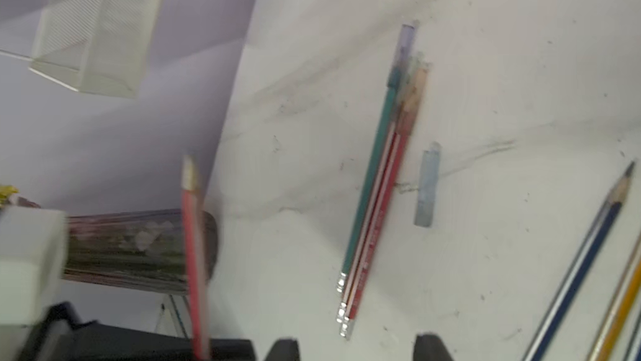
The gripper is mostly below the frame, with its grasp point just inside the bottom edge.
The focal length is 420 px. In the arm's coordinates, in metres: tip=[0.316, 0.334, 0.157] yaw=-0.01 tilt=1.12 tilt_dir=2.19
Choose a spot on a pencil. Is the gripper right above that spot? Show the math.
Pencil: pixel (604, 219)
Where the gripper would land: (611, 325)
Error right in the picture ~ 0.005 m
Error up in the picture ~ 0.042 m
Picture right, in the arm's axes = (cos(yaw), sin(yaw)) = (cos(-0.01), sin(-0.01)) = (1.000, -0.010)
Picture up, in the arm's axes = (-sin(yaw), cos(yaw)) = (0.010, 1.000)
Move = error right * picture right + error up * picture up = 0.005 * (1.000, -0.010) + 0.042 * (0.010, 1.000) = (0.005, 0.042) m
Target = tip + move = (0.316, 0.334) + (0.005, 0.042) = (0.321, 0.376) m
Length of the move = sqrt(0.005**2 + 0.042**2) = 0.042 m
Lined up (within 0.02 m)? 0.042 >= 0.02, so no
